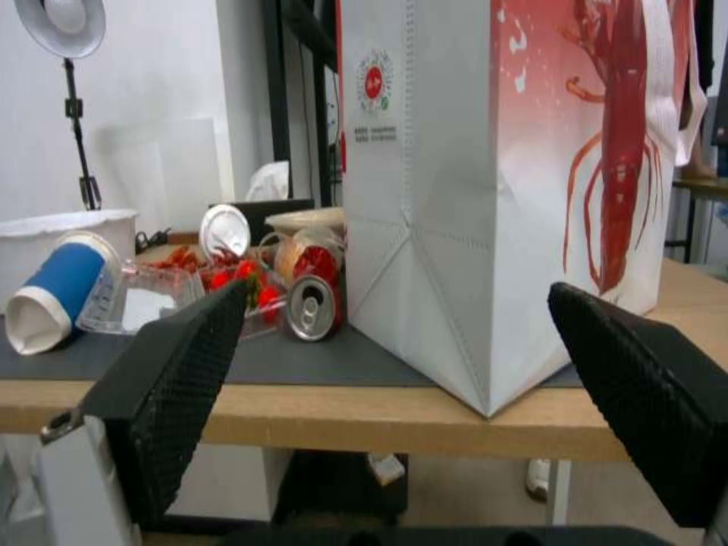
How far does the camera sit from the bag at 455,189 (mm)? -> 249 mm
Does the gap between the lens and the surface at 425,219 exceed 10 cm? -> Yep
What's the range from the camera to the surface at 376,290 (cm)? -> 35.0 cm
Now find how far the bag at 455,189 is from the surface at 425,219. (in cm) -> 3.8 cm
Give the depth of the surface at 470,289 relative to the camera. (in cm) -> 24.3 cm
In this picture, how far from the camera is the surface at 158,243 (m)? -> 0.894 m
